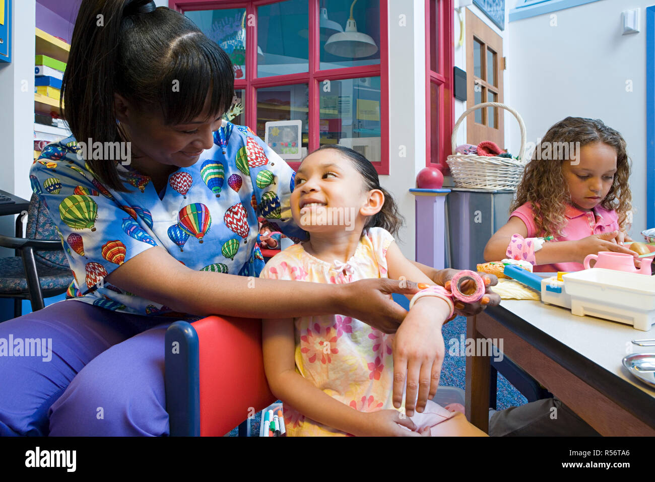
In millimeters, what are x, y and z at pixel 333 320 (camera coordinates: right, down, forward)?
(12, 148, 828)

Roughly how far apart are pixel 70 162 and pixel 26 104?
189cm

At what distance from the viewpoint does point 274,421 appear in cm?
133

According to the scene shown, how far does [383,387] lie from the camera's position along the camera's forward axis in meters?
0.80

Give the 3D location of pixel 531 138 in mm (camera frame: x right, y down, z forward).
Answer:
(1943, -973, 4234)

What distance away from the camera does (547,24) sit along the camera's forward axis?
4.05 m

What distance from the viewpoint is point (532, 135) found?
4.21 metres

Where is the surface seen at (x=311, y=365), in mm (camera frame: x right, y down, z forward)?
(-30, 229, 817)

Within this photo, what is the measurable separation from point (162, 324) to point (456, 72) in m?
3.05

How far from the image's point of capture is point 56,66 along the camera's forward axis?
9.04 feet

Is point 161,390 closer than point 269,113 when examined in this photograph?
Yes

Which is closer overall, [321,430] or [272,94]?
[321,430]

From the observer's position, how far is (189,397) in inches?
25.2

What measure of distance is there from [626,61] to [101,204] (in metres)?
4.26

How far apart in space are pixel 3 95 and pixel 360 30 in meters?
2.17

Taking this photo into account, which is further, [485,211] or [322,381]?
[485,211]

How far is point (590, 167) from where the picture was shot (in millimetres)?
1494

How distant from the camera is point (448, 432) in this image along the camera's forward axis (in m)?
0.72

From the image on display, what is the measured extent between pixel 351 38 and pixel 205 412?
286cm

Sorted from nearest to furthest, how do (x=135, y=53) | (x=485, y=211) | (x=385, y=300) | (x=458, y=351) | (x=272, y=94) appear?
(x=385, y=300) → (x=135, y=53) → (x=458, y=351) → (x=485, y=211) → (x=272, y=94)

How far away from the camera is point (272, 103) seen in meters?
3.34

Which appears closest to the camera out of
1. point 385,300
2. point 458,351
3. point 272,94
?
point 385,300

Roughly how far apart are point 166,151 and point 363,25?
265cm
